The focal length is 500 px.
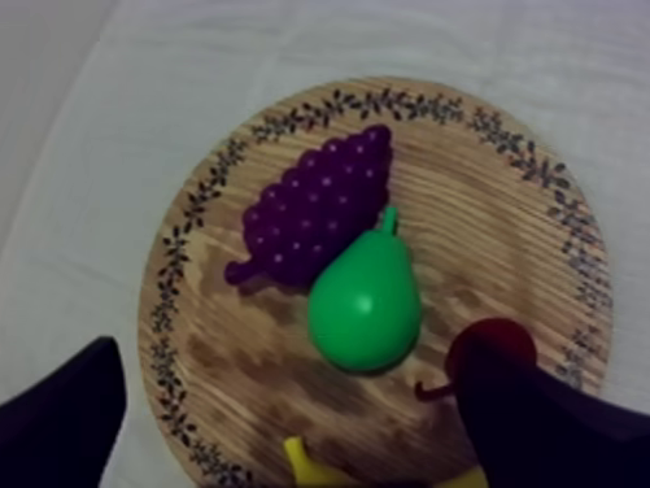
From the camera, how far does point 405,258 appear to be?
29.0cm

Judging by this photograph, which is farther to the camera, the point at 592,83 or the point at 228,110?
the point at 228,110

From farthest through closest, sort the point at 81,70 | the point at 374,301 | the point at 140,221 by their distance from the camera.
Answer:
the point at 81,70 → the point at 140,221 → the point at 374,301

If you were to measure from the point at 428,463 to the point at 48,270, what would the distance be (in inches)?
14.92

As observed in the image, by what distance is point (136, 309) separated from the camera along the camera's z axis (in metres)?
0.39

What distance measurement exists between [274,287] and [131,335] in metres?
0.13

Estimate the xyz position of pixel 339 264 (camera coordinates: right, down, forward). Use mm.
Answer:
(8, 11, 288)

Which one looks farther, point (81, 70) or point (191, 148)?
point (81, 70)

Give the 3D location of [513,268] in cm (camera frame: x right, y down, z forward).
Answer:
(12.0, 1.5, 30.4)

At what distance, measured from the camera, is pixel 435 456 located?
285 millimetres

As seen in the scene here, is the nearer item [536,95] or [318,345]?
[318,345]

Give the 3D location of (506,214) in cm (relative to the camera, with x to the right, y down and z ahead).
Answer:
(11.9, -1.9, 31.3)

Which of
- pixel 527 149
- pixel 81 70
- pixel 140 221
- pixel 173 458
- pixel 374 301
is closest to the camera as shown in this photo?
pixel 374 301

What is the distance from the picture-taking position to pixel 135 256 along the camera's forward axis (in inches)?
15.85

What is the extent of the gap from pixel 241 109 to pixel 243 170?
67 millimetres

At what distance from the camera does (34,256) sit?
1.457 ft

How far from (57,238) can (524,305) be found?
41.4 centimetres

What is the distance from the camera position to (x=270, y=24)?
1.422ft

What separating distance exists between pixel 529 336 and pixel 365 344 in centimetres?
9.3

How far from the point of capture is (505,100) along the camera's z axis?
0.34m

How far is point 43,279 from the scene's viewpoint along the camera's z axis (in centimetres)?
43.1

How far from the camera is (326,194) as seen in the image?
305 millimetres

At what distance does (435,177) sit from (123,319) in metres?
0.27
